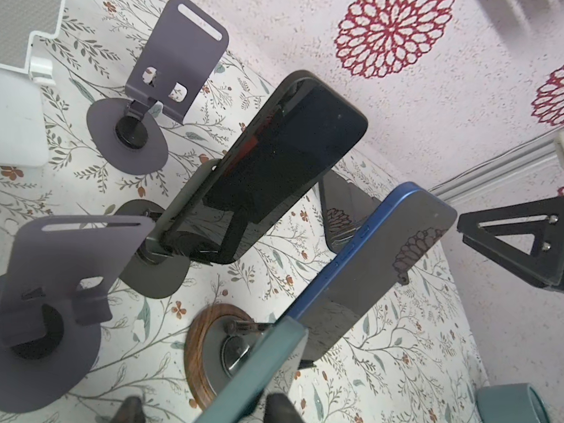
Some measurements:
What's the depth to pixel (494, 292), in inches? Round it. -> ~32 inches
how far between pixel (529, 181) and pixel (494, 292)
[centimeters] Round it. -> ~23 centimeters
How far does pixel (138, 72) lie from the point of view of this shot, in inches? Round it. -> ~10 inches
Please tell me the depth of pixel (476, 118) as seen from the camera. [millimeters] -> ~780 millimeters
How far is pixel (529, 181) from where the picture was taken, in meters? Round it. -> ~0.84 meters
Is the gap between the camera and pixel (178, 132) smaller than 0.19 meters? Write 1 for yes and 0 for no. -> 0
